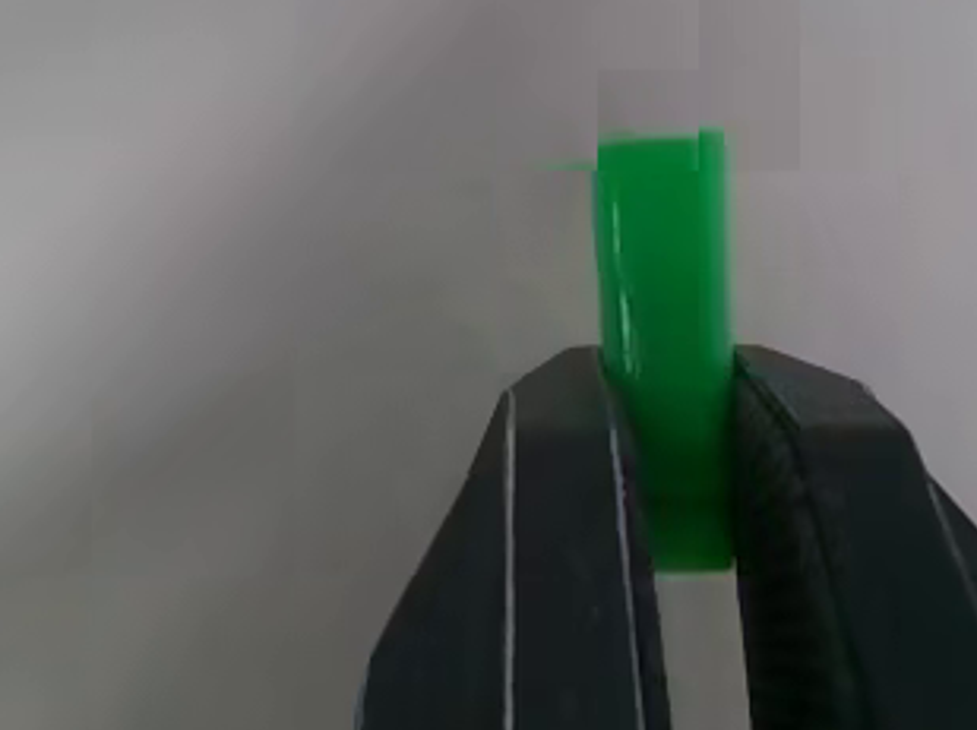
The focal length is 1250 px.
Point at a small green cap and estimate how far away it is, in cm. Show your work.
Position in the image: (662, 188)
Edge pixels: (658, 138), (673, 571)
Span in the image = sqrt((673 - 658)^2 + (571 - 138)^2) = 433 px
True span: about 3.1 cm
Depth = focal length * true span / span in the image = 1250 * 3.1 / 433 = 8.9 cm
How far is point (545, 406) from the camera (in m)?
0.082
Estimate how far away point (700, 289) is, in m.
0.090
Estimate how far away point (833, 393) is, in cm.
8.2
